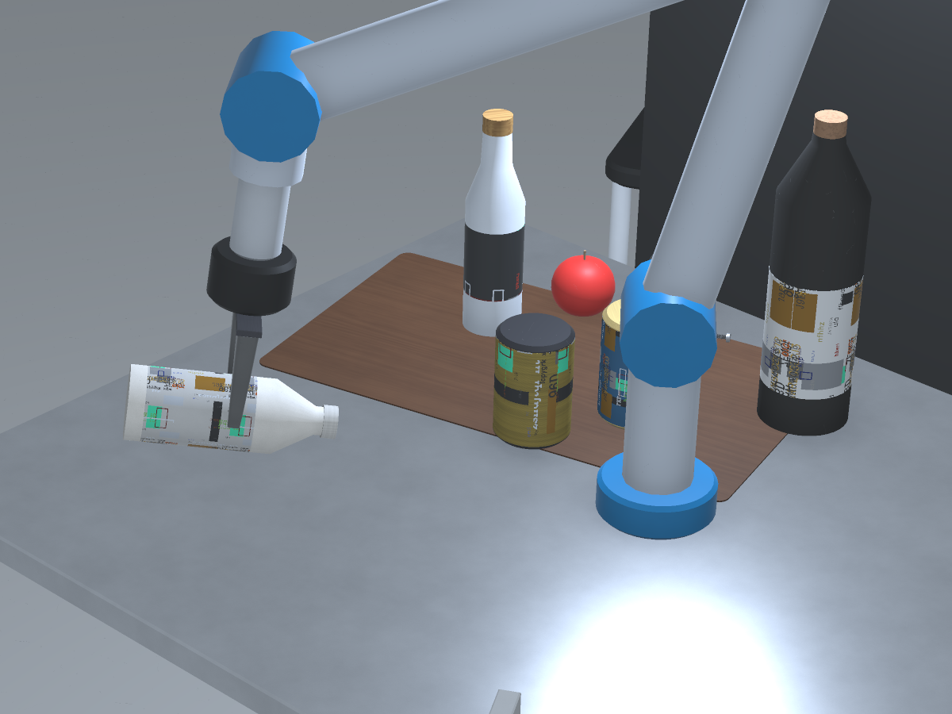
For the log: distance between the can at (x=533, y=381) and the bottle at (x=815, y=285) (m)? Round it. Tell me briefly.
~0.3 m
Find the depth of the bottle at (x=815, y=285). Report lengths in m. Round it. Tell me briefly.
2.4 m or so.
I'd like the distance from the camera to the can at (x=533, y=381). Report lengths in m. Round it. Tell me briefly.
It's roughly 2.4 m from the lens.
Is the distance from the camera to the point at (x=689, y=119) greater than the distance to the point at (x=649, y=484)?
yes
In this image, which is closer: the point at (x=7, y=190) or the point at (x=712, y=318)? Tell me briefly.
The point at (x=712, y=318) is nearer the lens.
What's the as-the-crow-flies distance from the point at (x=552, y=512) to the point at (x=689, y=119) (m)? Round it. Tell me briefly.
They're about 0.8 m apart.
